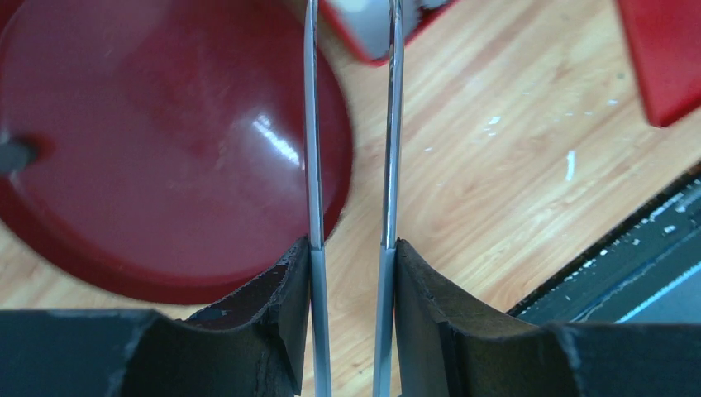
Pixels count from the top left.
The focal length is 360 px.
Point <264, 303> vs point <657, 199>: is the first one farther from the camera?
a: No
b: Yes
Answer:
a
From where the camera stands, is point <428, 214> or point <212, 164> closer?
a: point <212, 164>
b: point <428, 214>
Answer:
a
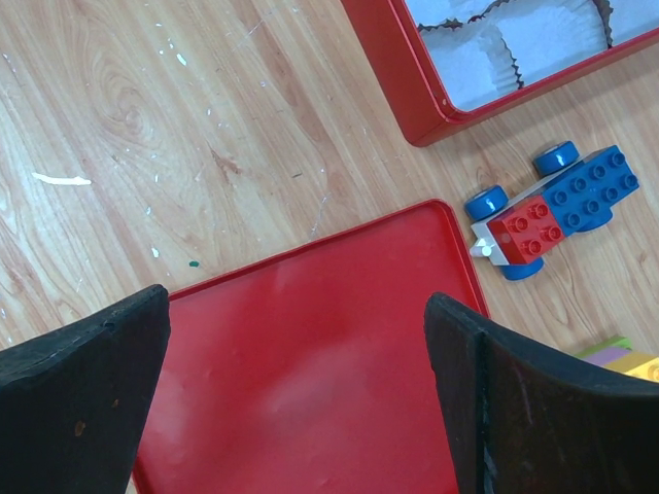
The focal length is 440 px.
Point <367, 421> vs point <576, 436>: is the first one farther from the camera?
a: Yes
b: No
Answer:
a
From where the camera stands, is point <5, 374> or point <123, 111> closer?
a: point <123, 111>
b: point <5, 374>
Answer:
b
